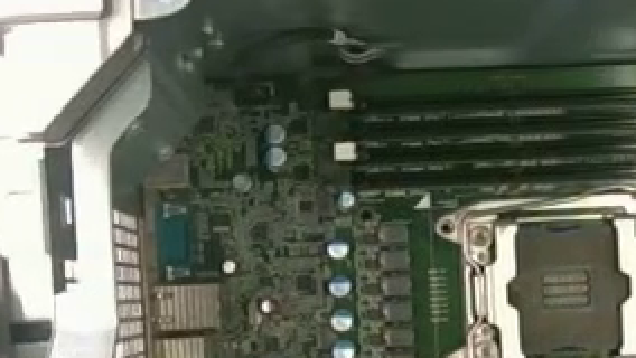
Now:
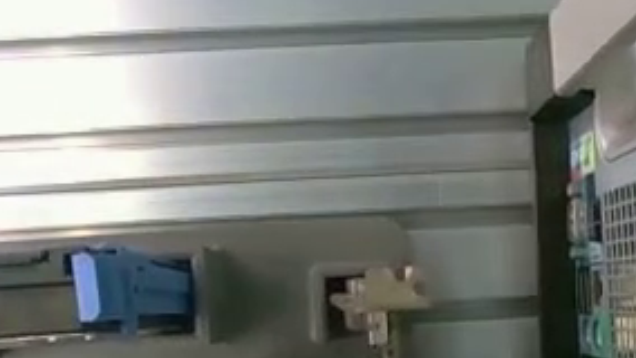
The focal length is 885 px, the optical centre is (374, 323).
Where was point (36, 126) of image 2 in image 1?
out of view
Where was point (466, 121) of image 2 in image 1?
hidden
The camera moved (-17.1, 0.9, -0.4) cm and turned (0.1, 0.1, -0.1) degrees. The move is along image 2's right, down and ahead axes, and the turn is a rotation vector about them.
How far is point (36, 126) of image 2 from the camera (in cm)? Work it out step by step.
Match in image 1: out of view, so can't triangulate
Depth by eye ≈ 37.0 cm
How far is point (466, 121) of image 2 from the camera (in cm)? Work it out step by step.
Match in image 1: hidden, so can't triangulate
Depth by eye ≈ 37.6 cm
